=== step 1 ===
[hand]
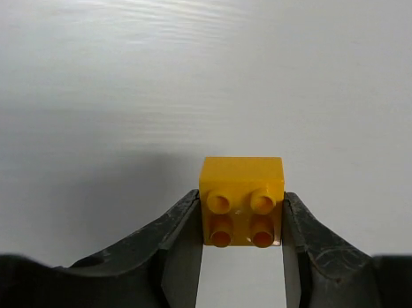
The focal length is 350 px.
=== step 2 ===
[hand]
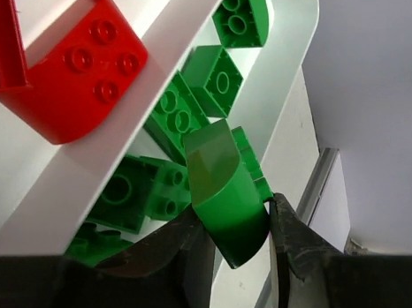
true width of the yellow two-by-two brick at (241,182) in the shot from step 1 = 3.1 centimetres
